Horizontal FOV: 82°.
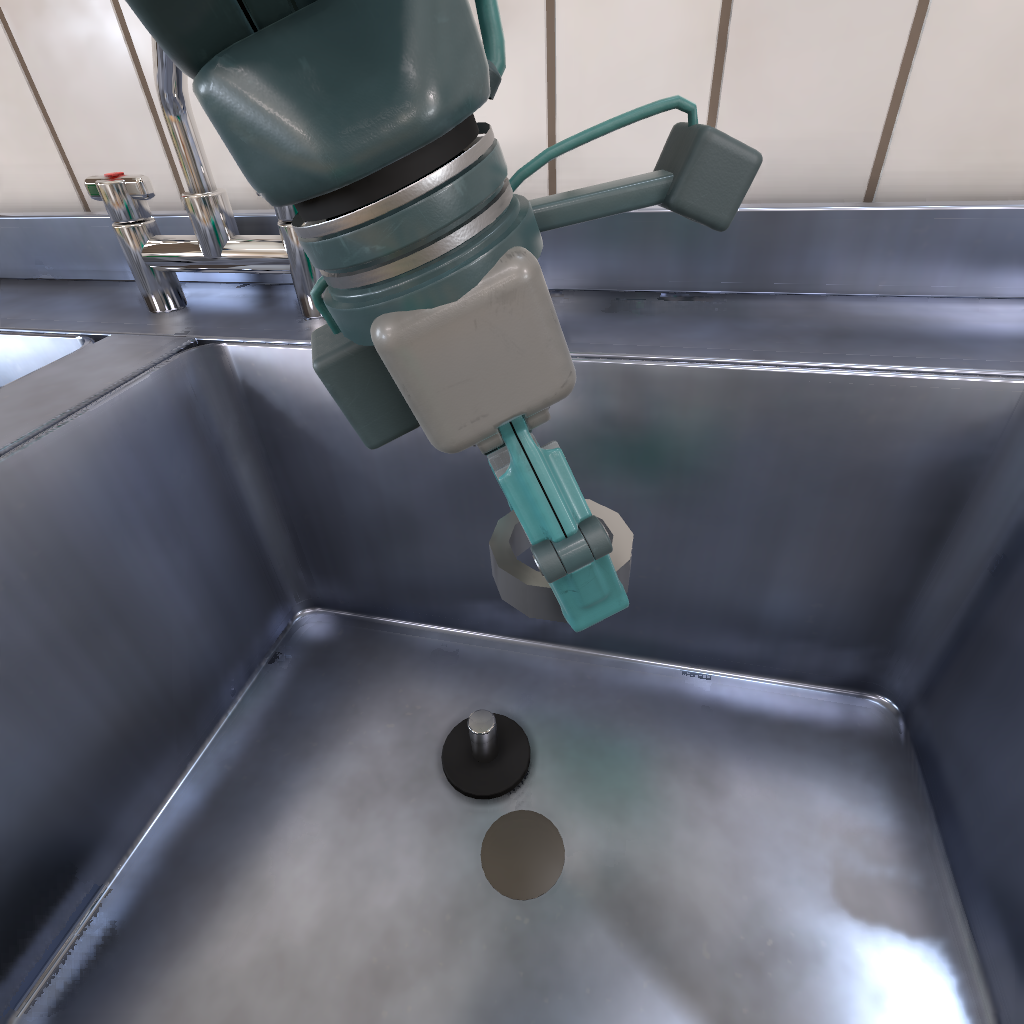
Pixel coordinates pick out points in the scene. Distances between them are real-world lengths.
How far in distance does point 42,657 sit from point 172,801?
0.177 m

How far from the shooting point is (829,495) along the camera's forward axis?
0.400 meters

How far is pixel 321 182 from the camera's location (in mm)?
139

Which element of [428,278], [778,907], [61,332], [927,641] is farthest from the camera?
[61,332]

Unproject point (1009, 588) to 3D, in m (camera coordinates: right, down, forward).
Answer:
(0.308, 0.047, 0.363)

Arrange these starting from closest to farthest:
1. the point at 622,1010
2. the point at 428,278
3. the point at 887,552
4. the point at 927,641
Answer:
the point at 428,278
the point at 622,1010
the point at 887,552
the point at 927,641

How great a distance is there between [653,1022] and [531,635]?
0.956 feet

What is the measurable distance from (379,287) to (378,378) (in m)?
0.032

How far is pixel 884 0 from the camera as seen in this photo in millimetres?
362

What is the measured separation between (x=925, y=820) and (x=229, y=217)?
68.1cm

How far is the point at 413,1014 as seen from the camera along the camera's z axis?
13.75 inches

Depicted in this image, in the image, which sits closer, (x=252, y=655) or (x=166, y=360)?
(x=166, y=360)

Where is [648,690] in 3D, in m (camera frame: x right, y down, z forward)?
(0.120, 0.157, 0.518)

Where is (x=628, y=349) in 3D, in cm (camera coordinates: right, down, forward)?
(7.7, -10.7, 38.9)

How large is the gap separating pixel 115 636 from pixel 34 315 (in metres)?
0.322

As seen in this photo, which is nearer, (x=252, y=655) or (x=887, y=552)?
(x=887, y=552)

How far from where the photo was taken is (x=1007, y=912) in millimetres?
334

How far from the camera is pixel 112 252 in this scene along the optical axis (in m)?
0.574

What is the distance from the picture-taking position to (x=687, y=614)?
498 millimetres

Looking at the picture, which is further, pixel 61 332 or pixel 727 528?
pixel 61 332

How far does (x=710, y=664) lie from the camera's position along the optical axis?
52.8 centimetres

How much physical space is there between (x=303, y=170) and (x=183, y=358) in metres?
0.356

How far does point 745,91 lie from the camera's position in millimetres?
404
